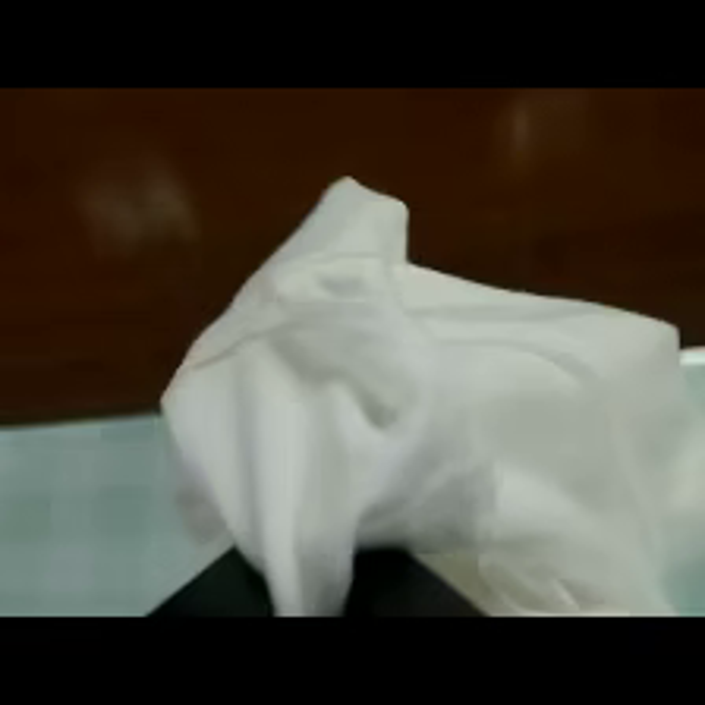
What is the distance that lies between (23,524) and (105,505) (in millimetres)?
63

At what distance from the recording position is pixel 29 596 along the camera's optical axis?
514mm

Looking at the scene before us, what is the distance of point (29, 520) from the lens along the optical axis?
540 mm

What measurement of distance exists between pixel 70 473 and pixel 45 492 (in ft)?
0.075

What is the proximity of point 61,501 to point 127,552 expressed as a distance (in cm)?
7.4

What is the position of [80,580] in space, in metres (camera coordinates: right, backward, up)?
(-0.160, -0.510, -0.133)

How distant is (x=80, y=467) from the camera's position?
21.72 inches

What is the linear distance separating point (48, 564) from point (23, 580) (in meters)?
0.021

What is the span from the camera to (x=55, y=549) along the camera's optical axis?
52.3 centimetres

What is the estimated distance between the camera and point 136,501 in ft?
1.746

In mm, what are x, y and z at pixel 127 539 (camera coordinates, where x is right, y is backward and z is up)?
(-127, -514, -105)

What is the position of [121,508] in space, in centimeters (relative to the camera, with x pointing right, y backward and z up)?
(-13.6, -53.1, -8.5)

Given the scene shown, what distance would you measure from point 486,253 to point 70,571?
0.383m

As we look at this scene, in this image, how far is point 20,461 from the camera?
1.852 ft

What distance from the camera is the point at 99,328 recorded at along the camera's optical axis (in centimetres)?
58.5

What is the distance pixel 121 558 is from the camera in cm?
51.0

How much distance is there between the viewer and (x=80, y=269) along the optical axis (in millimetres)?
609

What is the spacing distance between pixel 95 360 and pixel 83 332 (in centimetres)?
3.0
